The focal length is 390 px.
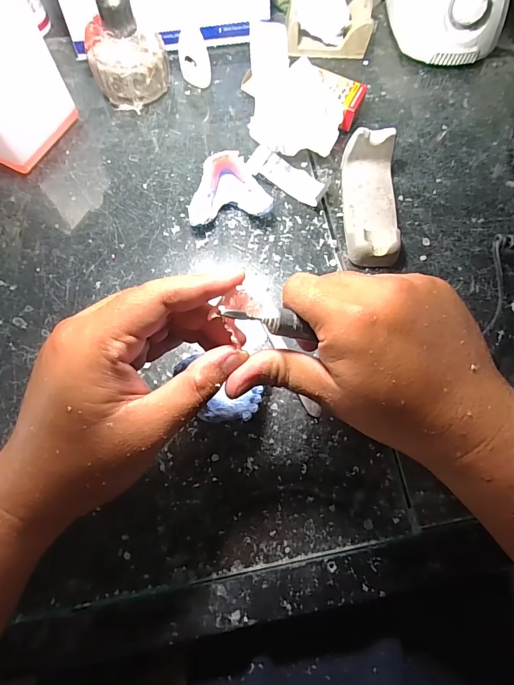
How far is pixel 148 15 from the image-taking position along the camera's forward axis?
37.4cm

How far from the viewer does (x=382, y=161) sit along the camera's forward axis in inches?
14.56

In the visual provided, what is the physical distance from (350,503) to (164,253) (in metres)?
0.263

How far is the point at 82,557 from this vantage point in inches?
10.84

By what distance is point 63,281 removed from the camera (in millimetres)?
342

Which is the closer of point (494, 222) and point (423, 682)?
point (423, 682)

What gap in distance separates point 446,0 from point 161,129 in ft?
1.019

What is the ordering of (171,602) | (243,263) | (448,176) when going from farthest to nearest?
(448,176) > (243,263) > (171,602)

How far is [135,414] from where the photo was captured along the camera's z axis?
196 mm

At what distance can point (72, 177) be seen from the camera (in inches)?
14.90

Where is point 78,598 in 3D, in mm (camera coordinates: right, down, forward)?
(-123, 177, 267)

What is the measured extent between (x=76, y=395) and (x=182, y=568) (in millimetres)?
166

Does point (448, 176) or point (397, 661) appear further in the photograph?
point (448, 176)

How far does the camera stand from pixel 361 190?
0.366m

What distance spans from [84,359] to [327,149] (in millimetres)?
314

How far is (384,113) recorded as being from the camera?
40.9 centimetres

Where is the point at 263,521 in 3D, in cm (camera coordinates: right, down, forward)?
(0.5, 13.2, 28.4)

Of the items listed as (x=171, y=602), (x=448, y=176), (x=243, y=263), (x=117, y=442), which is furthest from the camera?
(x=448, y=176)

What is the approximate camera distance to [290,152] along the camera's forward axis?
37.5 centimetres

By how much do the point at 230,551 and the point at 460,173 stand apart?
1.335 feet

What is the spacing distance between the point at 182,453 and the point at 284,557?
0.106m

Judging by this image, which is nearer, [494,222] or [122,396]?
[122,396]

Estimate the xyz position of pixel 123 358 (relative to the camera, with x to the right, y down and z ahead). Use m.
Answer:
(-0.067, 0.008, 0.192)
